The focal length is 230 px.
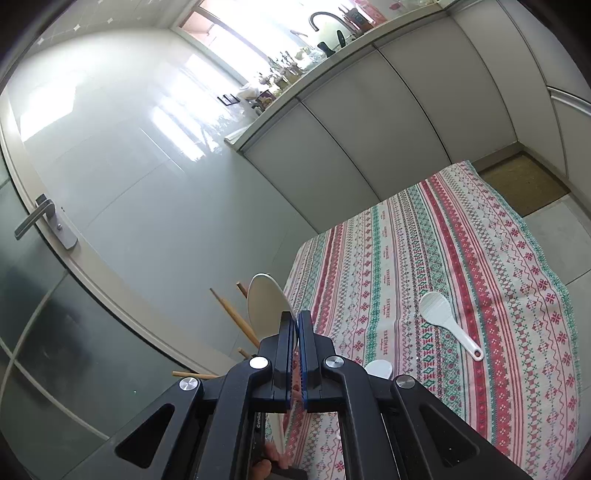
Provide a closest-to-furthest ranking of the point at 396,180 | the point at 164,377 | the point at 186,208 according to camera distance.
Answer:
the point at 164,377, the point at 186,208, the point at 396,180

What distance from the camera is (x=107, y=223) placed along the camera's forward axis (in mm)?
498

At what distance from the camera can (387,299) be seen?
1.268 ft

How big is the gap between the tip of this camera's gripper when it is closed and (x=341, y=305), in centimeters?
35.0

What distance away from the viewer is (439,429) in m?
0.04

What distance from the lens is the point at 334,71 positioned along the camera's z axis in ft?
2.18

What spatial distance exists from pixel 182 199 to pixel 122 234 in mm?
267

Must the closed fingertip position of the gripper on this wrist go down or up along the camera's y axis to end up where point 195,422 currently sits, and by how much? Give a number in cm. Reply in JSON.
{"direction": "down", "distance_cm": 1.7}

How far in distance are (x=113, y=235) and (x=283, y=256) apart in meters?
0.71

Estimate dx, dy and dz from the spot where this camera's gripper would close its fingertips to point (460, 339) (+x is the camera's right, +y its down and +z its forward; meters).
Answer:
(0.215, 0.069, 0.100)

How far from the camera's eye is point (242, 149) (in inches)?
40.22

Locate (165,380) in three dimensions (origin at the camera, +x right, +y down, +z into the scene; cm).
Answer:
(-30.2, 27.8, 40.7)

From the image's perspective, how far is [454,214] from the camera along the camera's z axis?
0.38 m

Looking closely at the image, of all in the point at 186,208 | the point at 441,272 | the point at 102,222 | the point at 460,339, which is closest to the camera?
the point at 460,339

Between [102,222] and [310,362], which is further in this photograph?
[102,222]

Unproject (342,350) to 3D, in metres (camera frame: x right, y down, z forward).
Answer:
(0.080, 0.158, 0.370)

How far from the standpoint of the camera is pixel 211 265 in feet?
2.43

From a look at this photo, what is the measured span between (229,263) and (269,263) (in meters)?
0.19

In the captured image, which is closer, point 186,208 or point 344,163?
point 186,208

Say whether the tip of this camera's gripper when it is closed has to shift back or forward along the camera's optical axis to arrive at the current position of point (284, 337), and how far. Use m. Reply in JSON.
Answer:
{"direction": "back", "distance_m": 0.031}

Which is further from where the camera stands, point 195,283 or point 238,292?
point 238,292

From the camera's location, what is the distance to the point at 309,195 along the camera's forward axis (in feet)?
3.72

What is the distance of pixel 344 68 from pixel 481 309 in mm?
921

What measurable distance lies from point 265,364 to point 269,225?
0.97 metres

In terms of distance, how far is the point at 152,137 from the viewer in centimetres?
68.5

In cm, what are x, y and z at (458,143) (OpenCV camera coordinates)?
(70.0, -50.2, 70.6)

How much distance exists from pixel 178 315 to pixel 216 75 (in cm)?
156.0
